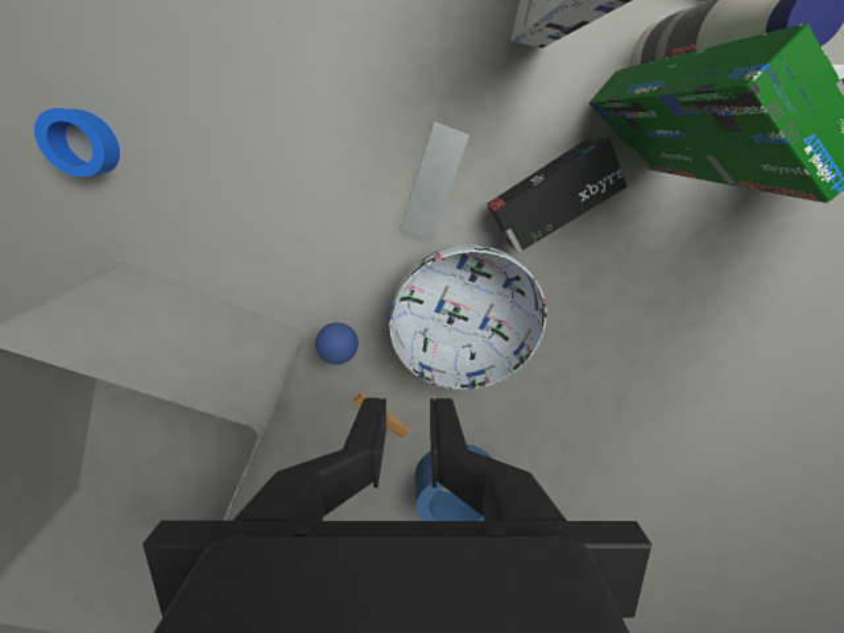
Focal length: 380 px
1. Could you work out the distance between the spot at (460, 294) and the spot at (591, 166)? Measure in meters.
0.16 metres
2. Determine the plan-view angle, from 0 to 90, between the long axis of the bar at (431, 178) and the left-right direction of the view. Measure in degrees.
71°
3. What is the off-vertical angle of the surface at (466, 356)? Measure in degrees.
32°
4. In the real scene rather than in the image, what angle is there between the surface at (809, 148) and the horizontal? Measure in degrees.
0°
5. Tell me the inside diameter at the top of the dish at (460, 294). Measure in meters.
0.14 metres
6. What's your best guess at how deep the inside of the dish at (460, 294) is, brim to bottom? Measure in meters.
0.05 metres
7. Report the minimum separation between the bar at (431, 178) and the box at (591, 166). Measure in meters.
0.04 metres
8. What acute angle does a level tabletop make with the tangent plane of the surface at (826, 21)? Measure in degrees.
0°
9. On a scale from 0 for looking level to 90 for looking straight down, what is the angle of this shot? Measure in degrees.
63°
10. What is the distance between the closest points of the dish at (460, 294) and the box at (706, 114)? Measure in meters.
0.13 metres
